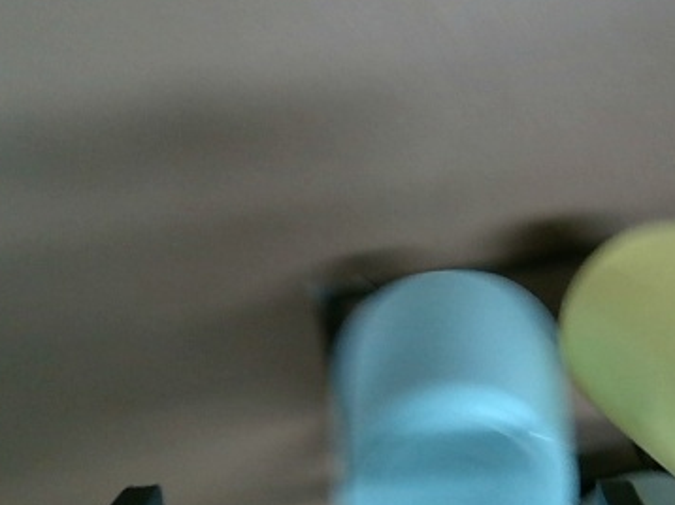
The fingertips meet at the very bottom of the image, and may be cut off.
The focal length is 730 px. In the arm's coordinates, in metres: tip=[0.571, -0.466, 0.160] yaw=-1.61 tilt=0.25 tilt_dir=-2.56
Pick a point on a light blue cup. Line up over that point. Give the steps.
Light blue cup: pixel (455, 496)
Spot straight below the gripper: (380, 468)
Error right in the image ≈ 0.017 m
Error up in the image ≈ -0.009 m
Image right, in the arm's axes = (cos(yaw), sin(yaw)) = (cos(-1.61), sin(-1.61)) = (-0.039, -0.999)
Image up, in the arm's axes = (-sin(yaw), cos(yaw)) = (0.999, -0.039)
Move = error right × image right + error up × image up = 0.017 × (-0.039, -0.999) + (-0.009) × (0.999, -0.039) = (-0.010, -0.017) m
New position = tip + move = (0.571, -0.466) + (-0.010, -0.017) = (0.561, -0.483) m
Length of the move = √((-0.010)² + (-0.017)²) = 0.01972 m
Already lined up (within 0.02 m)? 0.01972 < 0.02, so yes
